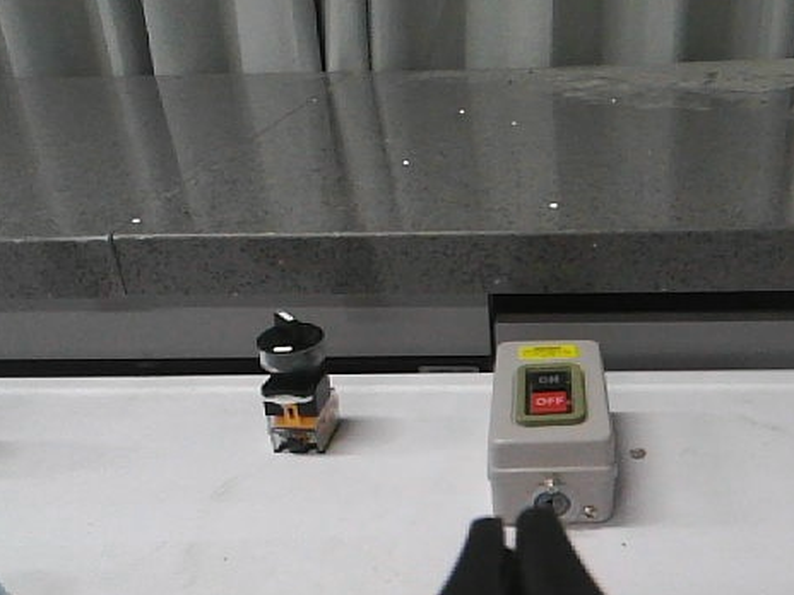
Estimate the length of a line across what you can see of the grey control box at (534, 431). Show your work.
True span ≈ 5.6 cm
Opposite edges: (490, 431), (613, 431)
Apparent span = 613 − 490 = 123 px
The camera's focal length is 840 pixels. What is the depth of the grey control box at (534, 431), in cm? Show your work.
Distance from the camera = focal length × true span / apparent span = 840 × 5.6 / 123 = 38.2 cm
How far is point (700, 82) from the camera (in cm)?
88.5
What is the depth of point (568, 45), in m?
1.08
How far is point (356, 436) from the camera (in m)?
0.47
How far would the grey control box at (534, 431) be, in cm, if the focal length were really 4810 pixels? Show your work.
Distance from the camera = focal length × true span / apparent span = 4810 × 5.6 / 123 = 219.0 cm
